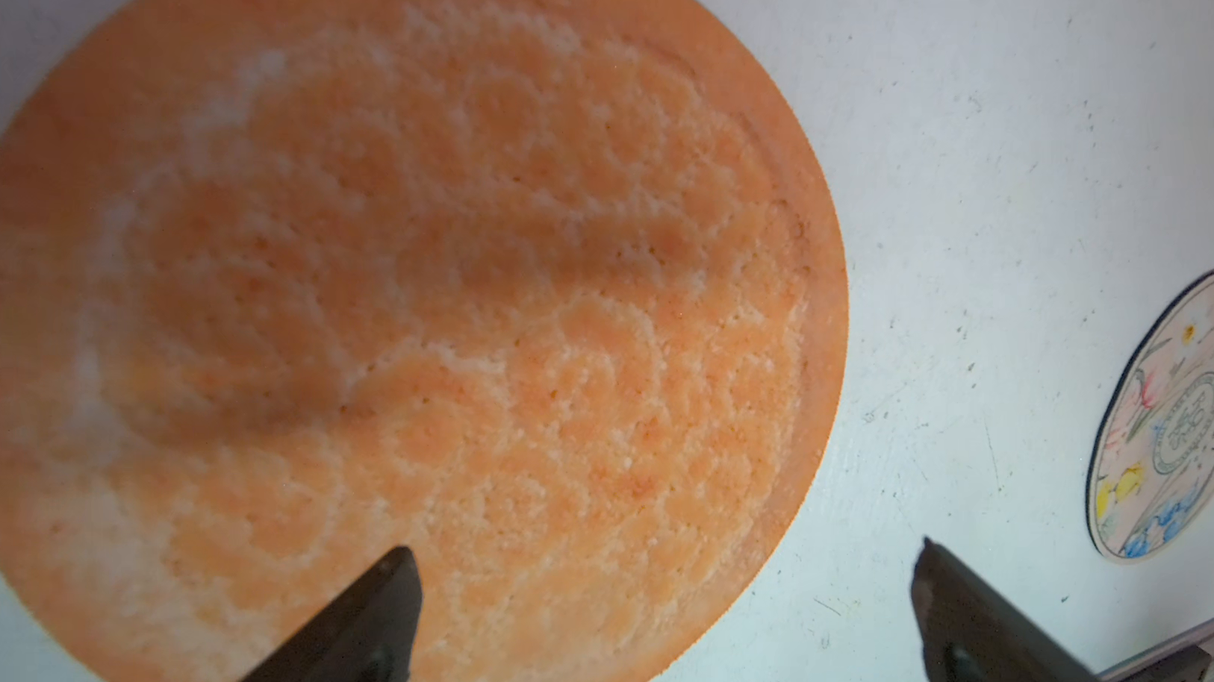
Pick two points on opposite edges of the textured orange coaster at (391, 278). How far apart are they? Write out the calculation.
Real size ≈ 21.5 cm
Edge pixels: (74, 52), (681, 653)
Size in pixels = √((681 − 74)² + (653 − 52)²) = 854 px
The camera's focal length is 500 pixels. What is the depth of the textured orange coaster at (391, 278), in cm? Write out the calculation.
Depth = focal length × real size / size in pixels = 500 × 21.5 / 854 = 12.6 cm
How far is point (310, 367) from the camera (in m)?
0.113
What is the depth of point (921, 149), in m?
0.172
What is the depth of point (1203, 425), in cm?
30.6
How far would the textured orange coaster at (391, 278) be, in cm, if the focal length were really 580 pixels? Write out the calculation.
Depth = focal length × real size / size in pixels = 580 × 21.5 / 854 = 14.6 cm
